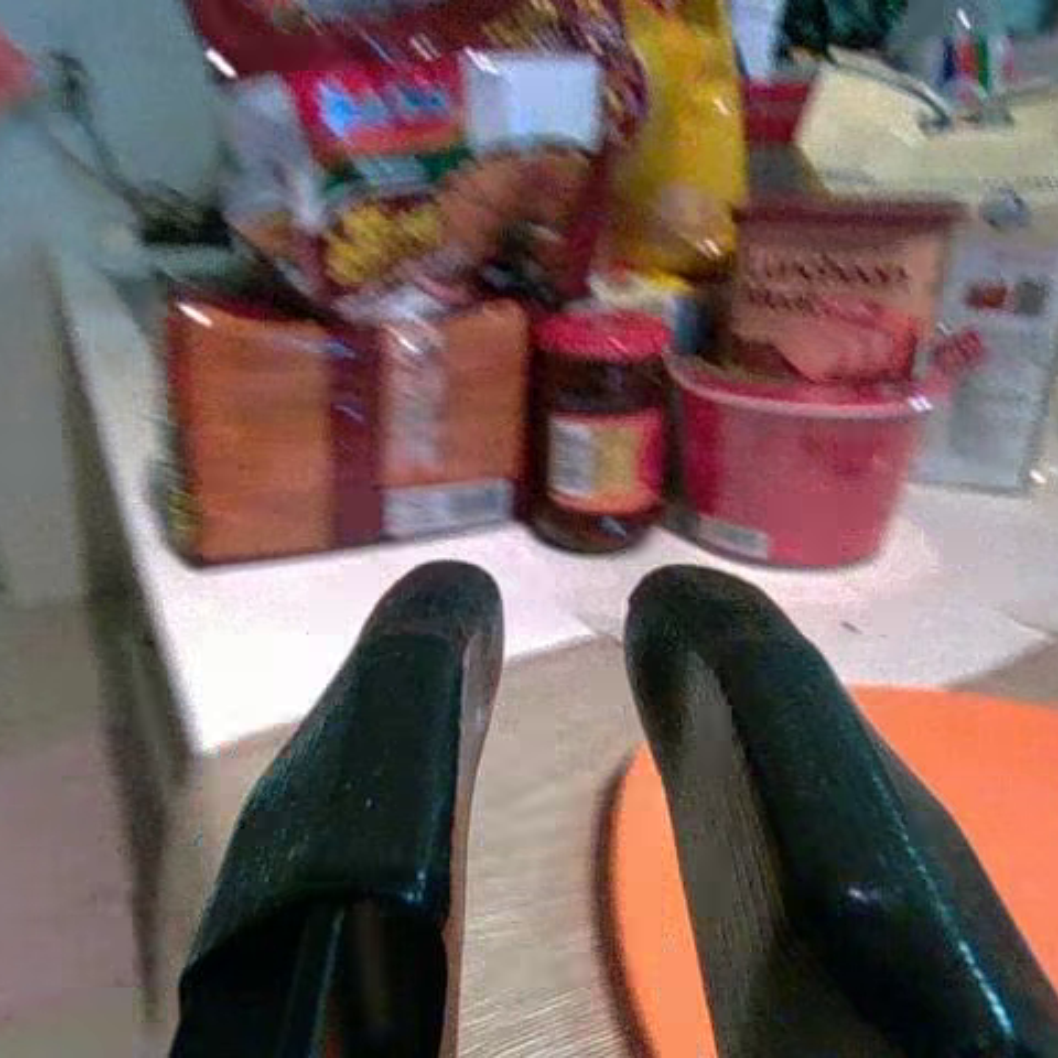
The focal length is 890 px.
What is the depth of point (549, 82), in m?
0.383
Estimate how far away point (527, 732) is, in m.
0.310
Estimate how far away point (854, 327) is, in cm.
39.8
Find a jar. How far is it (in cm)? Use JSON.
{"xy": [600, 358], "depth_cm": 40.1}
